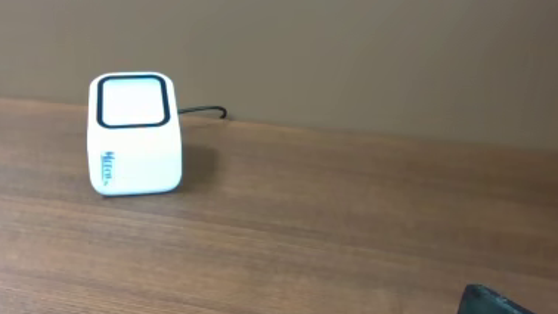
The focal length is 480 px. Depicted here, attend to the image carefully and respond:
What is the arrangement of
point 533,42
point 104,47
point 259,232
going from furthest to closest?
point 104,47
point 533,42
point 259,232

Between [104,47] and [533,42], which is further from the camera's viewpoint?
[104,47]

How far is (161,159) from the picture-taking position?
0.45 metres

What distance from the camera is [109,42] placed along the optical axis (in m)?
0.60

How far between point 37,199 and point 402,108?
0.44 meters

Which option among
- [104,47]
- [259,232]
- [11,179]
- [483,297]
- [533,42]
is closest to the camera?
[483,297]

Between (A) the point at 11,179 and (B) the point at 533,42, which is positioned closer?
(A) the point at 11,179

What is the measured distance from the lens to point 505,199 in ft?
1.70

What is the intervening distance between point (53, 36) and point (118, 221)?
326 mm

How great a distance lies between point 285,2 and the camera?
0.56 meters

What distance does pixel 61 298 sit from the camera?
33.7 centimetres

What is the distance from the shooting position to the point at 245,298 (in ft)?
1.18

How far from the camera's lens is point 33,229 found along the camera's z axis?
40.2 cm

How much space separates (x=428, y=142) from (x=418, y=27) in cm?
14.6

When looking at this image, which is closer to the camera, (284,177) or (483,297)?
(483,297)

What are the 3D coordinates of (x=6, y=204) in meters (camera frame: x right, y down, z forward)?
(-0.259, 0.045, 0.430)

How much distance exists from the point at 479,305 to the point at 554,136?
61.3 centimetres

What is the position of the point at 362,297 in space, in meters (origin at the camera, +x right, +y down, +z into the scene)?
(0.061, 0.104, 0.373)

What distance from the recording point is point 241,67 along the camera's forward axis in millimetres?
608

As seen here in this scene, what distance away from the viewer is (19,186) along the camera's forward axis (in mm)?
457

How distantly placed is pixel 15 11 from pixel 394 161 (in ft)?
1.71

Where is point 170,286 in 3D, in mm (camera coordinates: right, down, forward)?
(-83, 98, 361)

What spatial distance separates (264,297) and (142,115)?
21.8 cm
